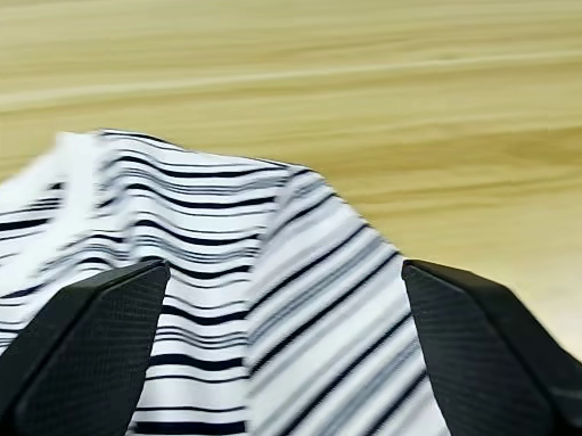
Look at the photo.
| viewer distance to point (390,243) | 15.1 cm. |
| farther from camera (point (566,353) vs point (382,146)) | Point (382,146). |
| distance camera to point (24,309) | 13.0 cm. |
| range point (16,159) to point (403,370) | 20.9 cm. |
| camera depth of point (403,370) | 11.6 cm. |
